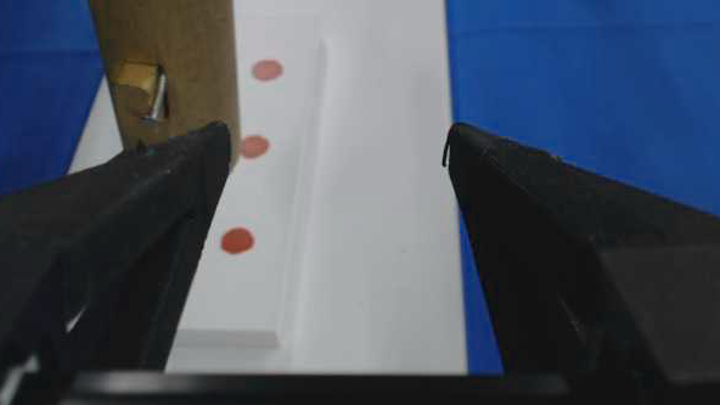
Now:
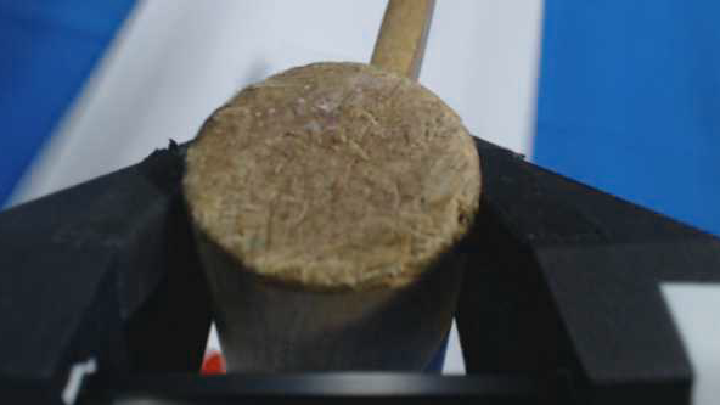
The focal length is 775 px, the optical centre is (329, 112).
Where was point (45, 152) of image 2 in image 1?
[76, 141]
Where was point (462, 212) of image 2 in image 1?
moved
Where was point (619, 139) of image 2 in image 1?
[524, 24]
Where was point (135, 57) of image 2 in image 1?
hidden
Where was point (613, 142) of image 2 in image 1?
[520, 28]
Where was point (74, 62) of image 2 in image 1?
[84, 75]
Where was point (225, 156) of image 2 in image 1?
moved
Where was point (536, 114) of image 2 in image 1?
[455, 23]
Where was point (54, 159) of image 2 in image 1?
[84, 145]
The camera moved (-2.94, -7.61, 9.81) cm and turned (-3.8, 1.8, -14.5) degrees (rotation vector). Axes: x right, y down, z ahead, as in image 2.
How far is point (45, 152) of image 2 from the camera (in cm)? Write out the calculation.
Match in image 1: (76, 141)
Lens distortion: small
Without the rotation = (76, 141) rotated by (3.8, -1.8, 14.5) degrees = (56, 22)
Disparity in y = 22 - 152 = -130 px
Pixels from centre = 22 - 112 = -90 px
Depth = (focal length × move down - pixels from centre × move ahead) / disparity = (775 × (-7.61) - (-90) × 9.81) / (-130) = (-5897.75 - (-882.9)) / (-130) = -5014.85 / (-130) = 38.6 cm
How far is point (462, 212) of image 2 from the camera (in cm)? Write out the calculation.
Match in image 1: it moved, so can't triangulate
Depth by eye ≈ 10.3 cm
